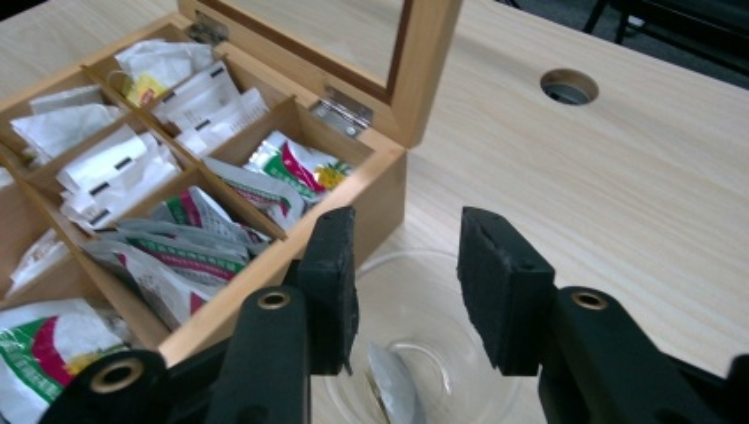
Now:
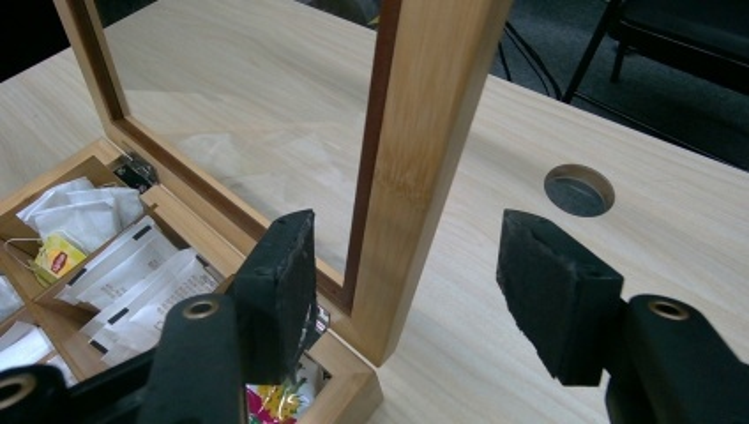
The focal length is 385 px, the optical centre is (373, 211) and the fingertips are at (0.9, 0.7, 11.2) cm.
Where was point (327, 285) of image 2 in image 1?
[370, 87]
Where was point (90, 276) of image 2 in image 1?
[179, 99]
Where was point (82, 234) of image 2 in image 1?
[164, 77]
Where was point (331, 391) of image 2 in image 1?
[373, 159]
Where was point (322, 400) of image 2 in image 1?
[365, 164]
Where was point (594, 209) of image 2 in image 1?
[581, 102]
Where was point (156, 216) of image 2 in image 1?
[227, 61]
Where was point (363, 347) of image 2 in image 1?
[397, 136]
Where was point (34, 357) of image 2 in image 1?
[138, 154]
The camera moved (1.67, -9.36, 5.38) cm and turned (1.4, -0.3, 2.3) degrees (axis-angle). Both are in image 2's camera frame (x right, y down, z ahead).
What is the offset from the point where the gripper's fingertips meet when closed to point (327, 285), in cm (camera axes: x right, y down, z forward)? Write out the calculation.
Match in image 1: (370, 87)
Lens distortion: small
With the camera's turn undone = (370, 87) rotated by (-1.4, 0.3, -2.3) degrees = (367, 97)
Parallax in y = 97 - 285 = -188 px
Pixels from centre = 97 - 211 = -114 px
Depth = (focal length · move down - pixels from centre · move ahead) / parallax = (385 · (-9.36) - (-114) · 5.38) / (-188) = (-3603.6 - (-613.32)) / (-188) = -2990.28 / (-188) = 15.9 cm
Right of the camera = (x - centre x) · depth / focal length = (327 - 373) · 15.9 / 385 = -1.9 cm
Down from the camera = (y - centre y) · depth / focal length = (285 - 211) · 15.9 / 385 = 3.1 cm
Offset = (right, down, depth) - fingertips = (-1.9, 3.1, 15.9) - (0.9, 0.7, 11.2) = (-2.8, 2.4, 4.7) cm
Would the fingertips close on that exact spot? no
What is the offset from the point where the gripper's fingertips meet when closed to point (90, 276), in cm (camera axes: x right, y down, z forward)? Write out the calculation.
Match in image 1: (179, 99)
Lens distortion: small
With the camera's turn undone = (179, 99) rotated by (-1.4, 0.3, -2.3) degrees = (179, 117)
Parallax in y = 117 - 276 = -159 px
Pixels from centre = 117 - 211 = -94 px
Depth = (focal length · move down - pixels from centre · move ahead) / parallax = (385 · (-9.36) - (-94) · 5.38) / (-159) = (-3603.6 - (-505.72)) / (-159) = -3097.88 / (-159) = 19.5 cm
Right of the camera = (x - centre x) · depth / focal length = (90 - 373) · 19.5 / 385 = -14.3 cm
Down from the camera = (y - centre y) · depth / focal length = (276 - 211) · 19.5 / 385 = 3.3 cm
Offset = (right, down, depth) - fingertips = (-14.3, 3.3, 19.5) - (0.9, 0.7, 11.2) = (-15.2, 2.6, 8.3) cm
Would the fingertips close on that exact spot? no
